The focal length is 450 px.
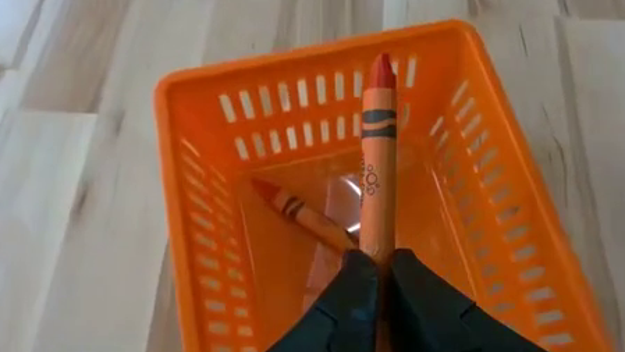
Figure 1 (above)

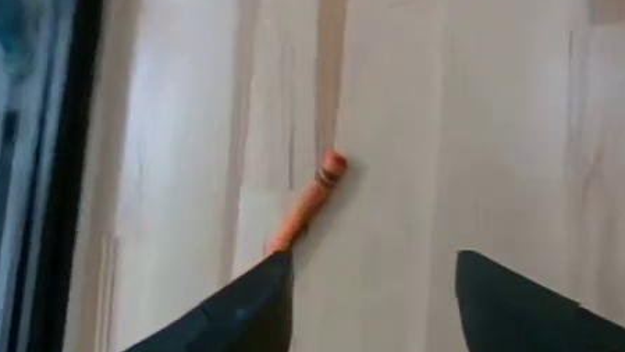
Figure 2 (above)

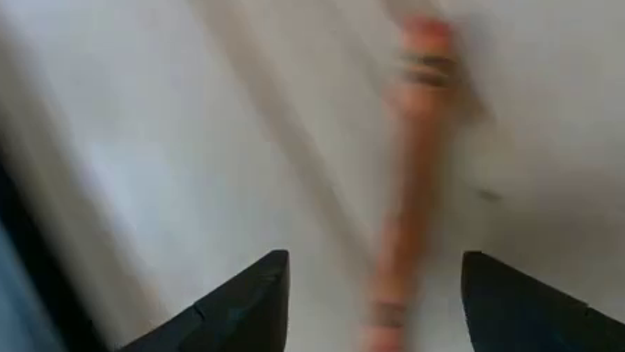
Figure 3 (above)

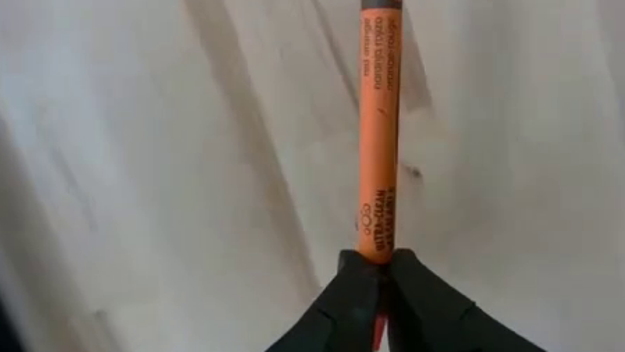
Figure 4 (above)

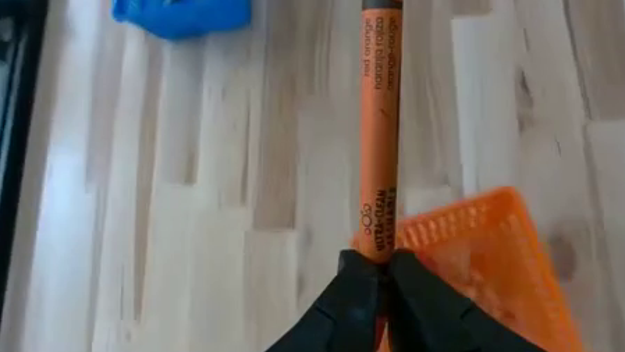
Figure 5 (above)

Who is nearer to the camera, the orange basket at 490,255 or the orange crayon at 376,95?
The orange crayon
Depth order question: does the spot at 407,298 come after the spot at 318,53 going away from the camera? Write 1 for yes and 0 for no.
0
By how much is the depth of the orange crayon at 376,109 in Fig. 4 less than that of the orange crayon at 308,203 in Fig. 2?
3.9 inches
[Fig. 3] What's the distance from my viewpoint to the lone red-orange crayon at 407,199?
4.2 inches
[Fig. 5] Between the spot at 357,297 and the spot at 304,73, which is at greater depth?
The spot at 304,73
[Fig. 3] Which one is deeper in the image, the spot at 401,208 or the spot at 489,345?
The spot at 401,208
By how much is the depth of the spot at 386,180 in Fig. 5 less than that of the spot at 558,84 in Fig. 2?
2.7 inches
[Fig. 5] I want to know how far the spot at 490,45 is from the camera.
14.1 inches
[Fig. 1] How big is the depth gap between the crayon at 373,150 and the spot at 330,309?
1.0 inches
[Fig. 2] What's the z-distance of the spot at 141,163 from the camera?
9.1 inches
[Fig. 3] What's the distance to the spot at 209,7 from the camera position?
4.6 inches
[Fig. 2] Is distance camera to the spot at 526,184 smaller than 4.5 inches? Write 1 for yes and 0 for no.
0
